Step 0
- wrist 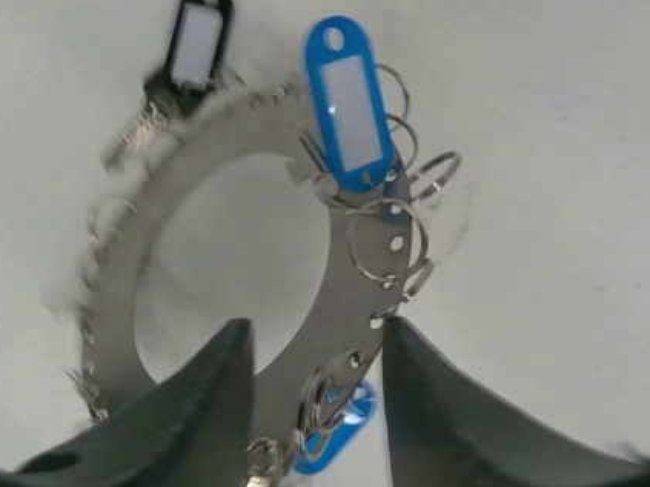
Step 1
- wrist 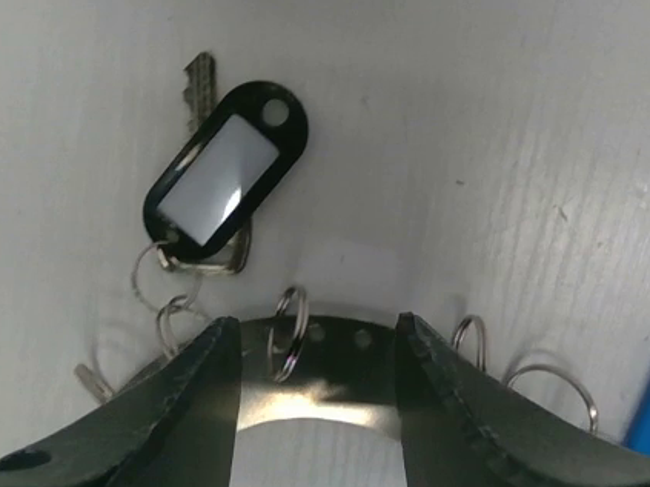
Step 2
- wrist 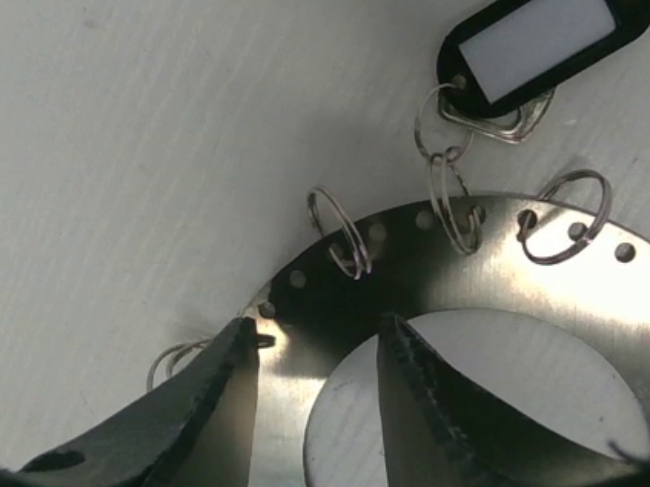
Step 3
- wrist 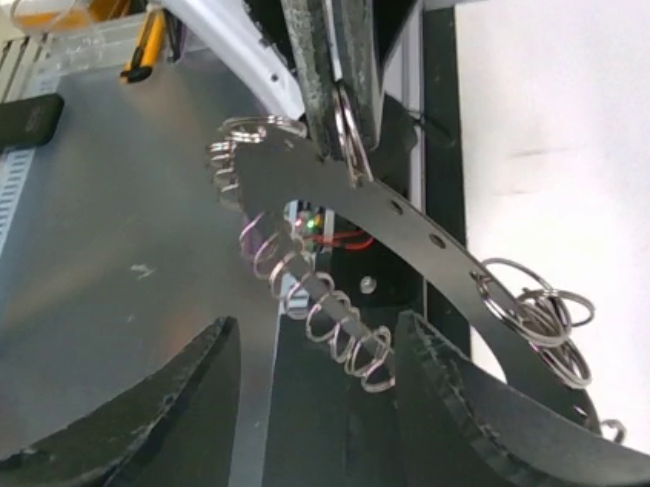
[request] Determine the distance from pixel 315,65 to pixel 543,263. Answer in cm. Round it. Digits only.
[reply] 45
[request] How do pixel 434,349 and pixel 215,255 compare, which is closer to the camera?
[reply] pixel 434,349
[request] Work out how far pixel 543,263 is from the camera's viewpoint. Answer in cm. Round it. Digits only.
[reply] 55
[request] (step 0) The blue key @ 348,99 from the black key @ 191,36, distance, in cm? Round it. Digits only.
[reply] 11
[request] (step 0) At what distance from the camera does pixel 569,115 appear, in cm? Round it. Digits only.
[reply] 29
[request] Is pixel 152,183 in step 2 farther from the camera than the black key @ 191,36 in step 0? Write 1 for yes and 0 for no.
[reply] 0
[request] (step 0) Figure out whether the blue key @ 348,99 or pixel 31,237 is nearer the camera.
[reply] blue key @ 348,99
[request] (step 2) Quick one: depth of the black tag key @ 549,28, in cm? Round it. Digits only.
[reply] 15
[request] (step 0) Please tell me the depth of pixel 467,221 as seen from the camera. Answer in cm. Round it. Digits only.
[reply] 29
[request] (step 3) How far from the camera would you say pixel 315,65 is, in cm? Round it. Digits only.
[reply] 14
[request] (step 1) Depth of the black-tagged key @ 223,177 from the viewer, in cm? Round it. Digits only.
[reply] 16
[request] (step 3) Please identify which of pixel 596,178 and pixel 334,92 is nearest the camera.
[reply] pixel 334,92
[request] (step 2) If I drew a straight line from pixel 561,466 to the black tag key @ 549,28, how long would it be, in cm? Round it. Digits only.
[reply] 11
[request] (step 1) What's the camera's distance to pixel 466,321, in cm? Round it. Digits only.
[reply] 16
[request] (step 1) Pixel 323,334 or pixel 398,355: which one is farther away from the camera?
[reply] pixel 323,334
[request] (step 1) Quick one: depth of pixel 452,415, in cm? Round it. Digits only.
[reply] 9
